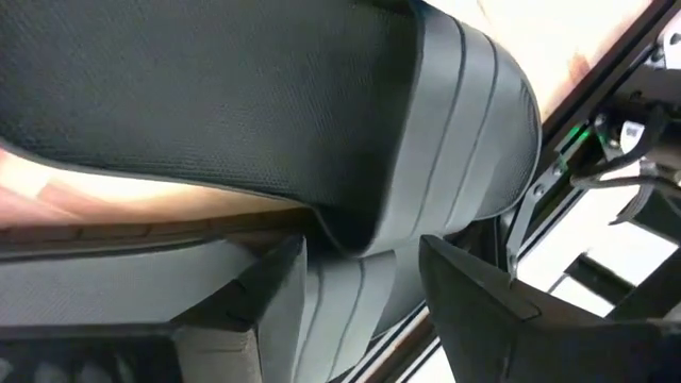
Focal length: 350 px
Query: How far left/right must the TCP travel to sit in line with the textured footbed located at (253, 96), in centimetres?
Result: 5 centimetres left
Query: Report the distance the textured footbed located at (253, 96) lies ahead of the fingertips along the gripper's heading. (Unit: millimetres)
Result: Around 49 millimetres
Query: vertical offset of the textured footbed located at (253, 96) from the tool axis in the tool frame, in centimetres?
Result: 4 centimetres up
